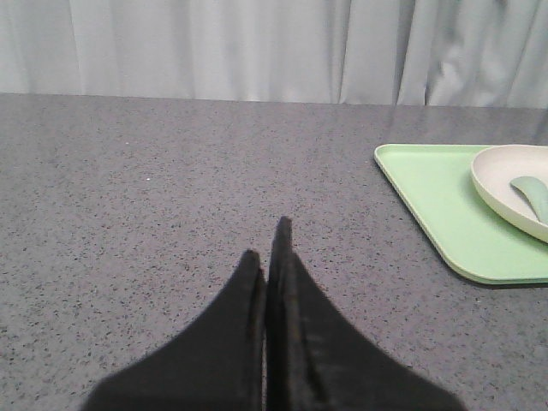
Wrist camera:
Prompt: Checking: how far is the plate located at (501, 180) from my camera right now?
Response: ~52.4 centimeters

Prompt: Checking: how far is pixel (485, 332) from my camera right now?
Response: ~32.6 centimeters

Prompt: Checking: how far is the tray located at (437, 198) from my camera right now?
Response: ~48.9 centimeters

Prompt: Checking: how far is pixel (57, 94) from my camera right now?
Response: ~70.2 centimeters

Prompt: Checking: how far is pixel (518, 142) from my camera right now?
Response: ~66.3 centimeters

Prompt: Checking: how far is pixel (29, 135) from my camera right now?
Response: ~56.4 centimeters

